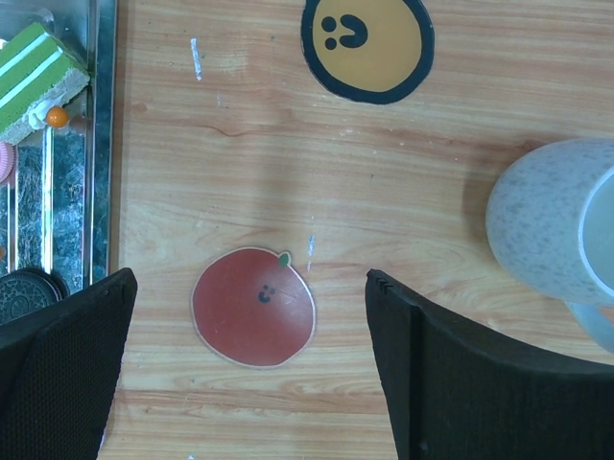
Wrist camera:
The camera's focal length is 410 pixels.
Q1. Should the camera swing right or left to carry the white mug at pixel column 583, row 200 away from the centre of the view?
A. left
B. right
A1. A. left

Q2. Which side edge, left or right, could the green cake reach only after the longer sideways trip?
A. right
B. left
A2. A. right

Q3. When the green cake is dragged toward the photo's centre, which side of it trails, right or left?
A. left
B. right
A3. A. left

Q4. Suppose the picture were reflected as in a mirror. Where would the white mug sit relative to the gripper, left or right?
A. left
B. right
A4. A. left

